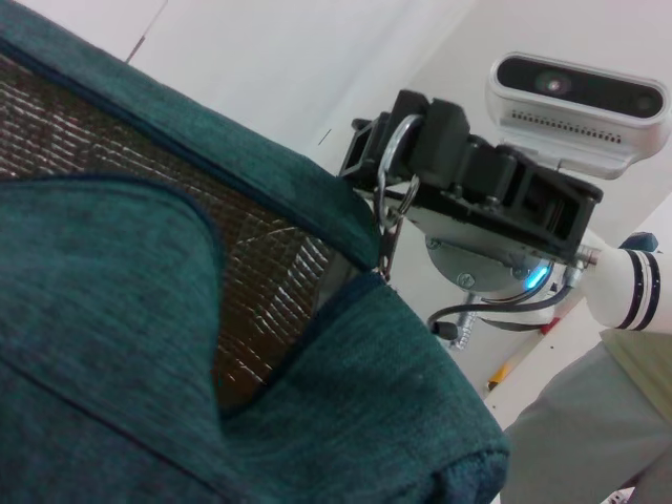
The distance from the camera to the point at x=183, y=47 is 68.2 cm.
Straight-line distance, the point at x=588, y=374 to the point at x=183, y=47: 80.7 cm.
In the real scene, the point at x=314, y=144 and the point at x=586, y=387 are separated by 70.3 cm, point to point.
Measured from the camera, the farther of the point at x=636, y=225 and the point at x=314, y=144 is the point at x=636, y=225.
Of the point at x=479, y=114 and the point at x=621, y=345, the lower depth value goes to the point at x=621, y=345.
